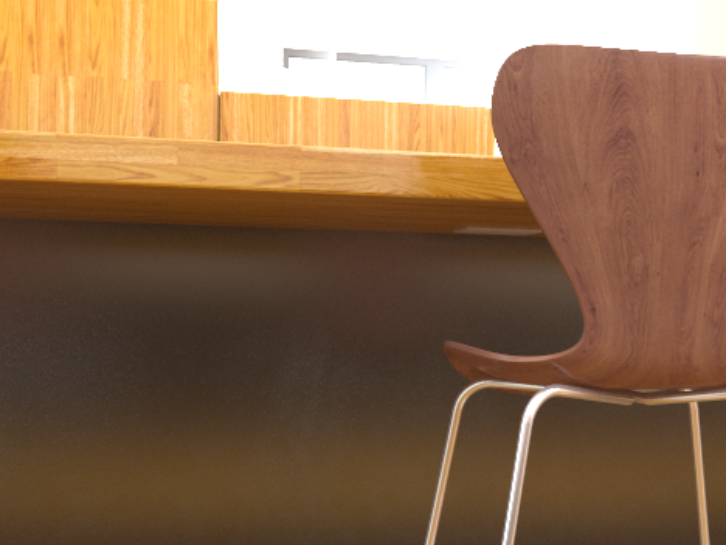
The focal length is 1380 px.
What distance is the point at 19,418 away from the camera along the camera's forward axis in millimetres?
2132

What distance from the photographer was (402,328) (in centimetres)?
223

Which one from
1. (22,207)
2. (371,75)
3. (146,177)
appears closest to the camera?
(146,177)

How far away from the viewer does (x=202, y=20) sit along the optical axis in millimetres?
2422

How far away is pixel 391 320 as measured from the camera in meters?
2.23

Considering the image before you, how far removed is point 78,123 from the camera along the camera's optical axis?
7.83 feet

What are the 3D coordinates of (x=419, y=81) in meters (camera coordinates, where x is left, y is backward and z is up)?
(-0.29, -7.09, 0.96)

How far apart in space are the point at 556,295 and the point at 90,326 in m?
0.74

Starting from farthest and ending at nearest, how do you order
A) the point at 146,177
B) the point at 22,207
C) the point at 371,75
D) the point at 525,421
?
1. the point at 371,75
2. the point at 22,207
3. the point at 146,177
4. the point at 525,421

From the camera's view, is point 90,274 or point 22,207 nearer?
point 22,207

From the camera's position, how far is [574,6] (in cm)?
723

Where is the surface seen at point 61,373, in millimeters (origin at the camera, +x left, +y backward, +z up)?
(455, -2142, -155)

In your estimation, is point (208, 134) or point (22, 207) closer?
point (22, 207)

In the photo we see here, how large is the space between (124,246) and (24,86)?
0.39m

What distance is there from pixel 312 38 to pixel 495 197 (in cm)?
562

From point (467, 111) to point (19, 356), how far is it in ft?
2.91

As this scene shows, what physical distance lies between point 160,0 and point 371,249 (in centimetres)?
58

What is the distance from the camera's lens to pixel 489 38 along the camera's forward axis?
7.16 meters

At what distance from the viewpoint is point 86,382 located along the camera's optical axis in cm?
215

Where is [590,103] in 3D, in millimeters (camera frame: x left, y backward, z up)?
(-217, -1316, 162)

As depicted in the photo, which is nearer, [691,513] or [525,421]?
[525,421]

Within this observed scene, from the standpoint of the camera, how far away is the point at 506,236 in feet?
7.40

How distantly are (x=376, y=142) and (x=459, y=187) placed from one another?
967mm
